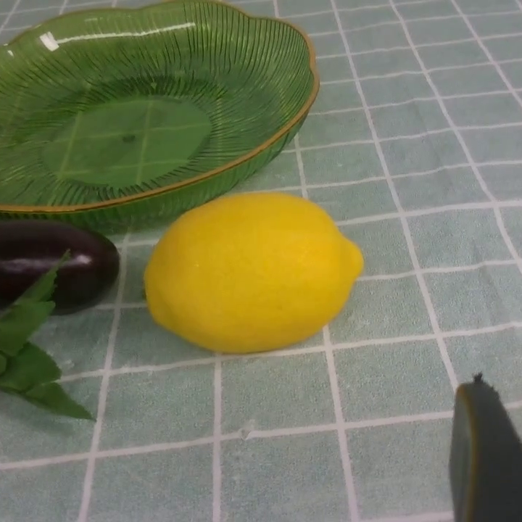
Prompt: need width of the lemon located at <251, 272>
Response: 9.0 cm.

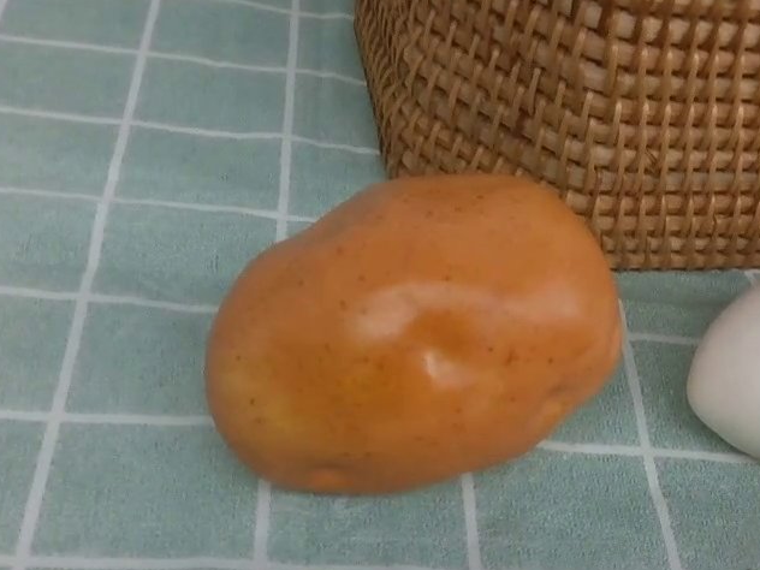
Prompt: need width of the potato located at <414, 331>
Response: 9.1 cm.

